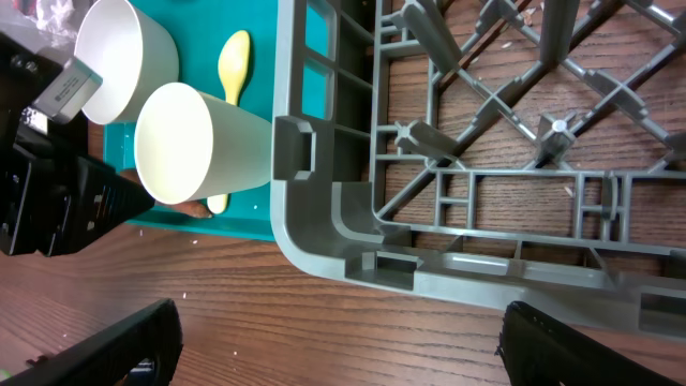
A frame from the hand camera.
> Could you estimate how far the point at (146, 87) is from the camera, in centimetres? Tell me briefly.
In this image, the depth of the point at (146, 87) is roughly 32 centimetres.
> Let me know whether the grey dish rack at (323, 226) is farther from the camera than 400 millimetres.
No
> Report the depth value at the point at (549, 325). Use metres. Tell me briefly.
The distance between the lens and the point at (549, 325) is 0.08 metres.
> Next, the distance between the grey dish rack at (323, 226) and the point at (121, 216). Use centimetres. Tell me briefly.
Between the grey dish rack at (323, 226) and the point at (121, 216), the distance is 19 centimetres.
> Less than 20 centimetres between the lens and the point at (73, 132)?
No
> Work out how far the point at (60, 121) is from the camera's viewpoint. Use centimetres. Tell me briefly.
Looking through the camera, the point at (60, 121) is about 23 centimetres away.
